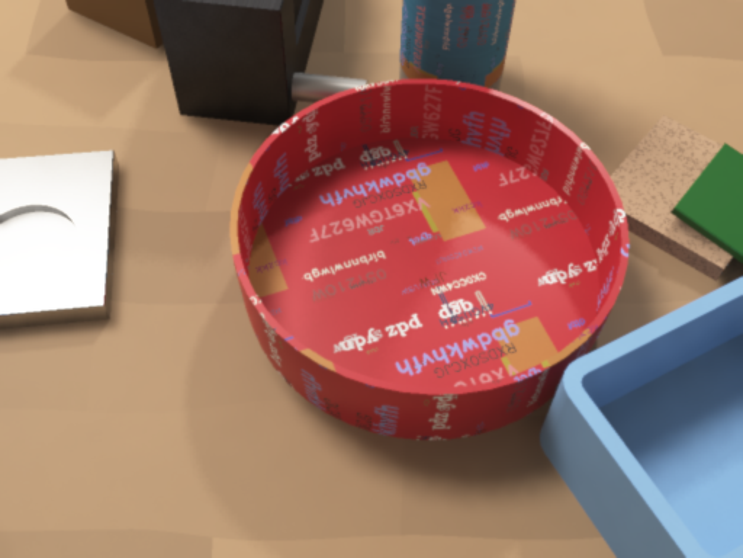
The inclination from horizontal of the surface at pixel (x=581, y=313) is 0 deg.
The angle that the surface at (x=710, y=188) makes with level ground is 9 deg.
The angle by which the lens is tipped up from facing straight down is 35 deg.
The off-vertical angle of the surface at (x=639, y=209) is 89 deg.
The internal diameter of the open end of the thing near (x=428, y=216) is 129 mm.
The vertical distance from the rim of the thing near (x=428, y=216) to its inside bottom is 29 mm.
